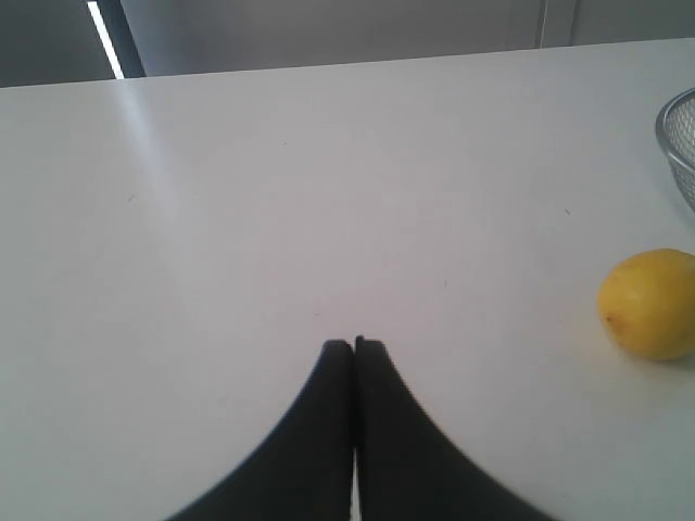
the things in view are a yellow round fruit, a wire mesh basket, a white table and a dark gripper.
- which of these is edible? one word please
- fruit
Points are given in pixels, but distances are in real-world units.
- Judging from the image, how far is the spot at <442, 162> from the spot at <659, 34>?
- 26.6 in
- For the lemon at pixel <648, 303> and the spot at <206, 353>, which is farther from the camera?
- the spot at <206, 353>
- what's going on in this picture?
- a dark gripper is over a mostly empty white table, with a yellow fruit and part of a metal mesh basket at the right edge.
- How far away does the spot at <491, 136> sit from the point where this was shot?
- 20.2 in
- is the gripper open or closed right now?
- it looks closed, with its two dark fingers together.
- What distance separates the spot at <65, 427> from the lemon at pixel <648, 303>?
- 12.0 in
